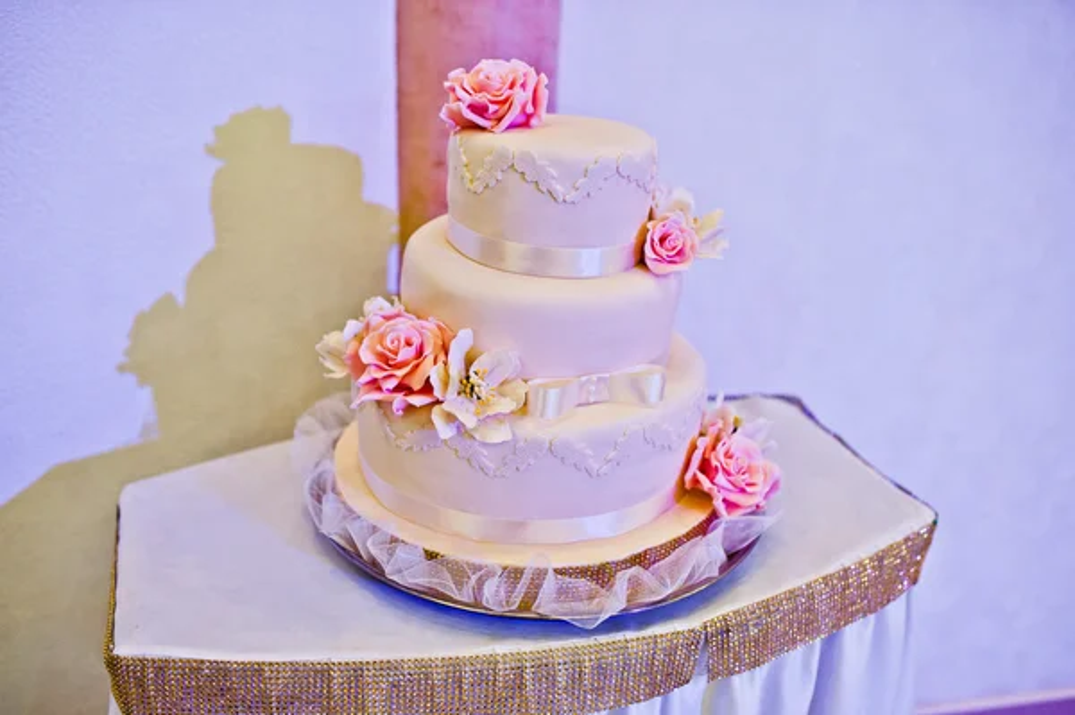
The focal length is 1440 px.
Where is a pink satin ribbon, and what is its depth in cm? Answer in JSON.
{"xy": [516, 527], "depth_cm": 105.8}
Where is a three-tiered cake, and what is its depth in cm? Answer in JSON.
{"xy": [543, 352], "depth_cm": 103.2}
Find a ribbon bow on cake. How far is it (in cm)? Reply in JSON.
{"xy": [595, 391], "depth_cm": 105.0}
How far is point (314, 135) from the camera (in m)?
1.246
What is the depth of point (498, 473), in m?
1.038
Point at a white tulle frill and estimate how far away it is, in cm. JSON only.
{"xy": [497, 577], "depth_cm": 103.0}
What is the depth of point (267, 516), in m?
1.159
